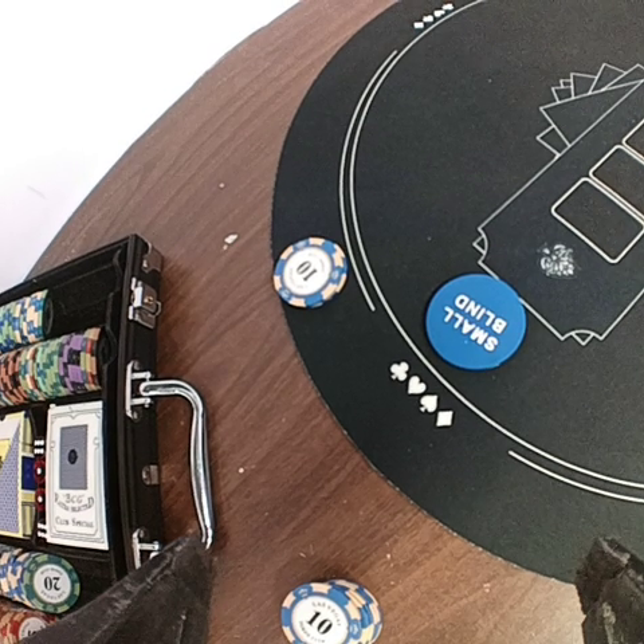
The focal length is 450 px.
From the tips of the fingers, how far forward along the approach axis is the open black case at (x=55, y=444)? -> around 11.6 cm
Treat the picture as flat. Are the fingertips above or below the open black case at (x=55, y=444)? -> below
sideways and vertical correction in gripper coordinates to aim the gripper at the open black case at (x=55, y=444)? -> left: 21.7 cm; down: 7.2 cm
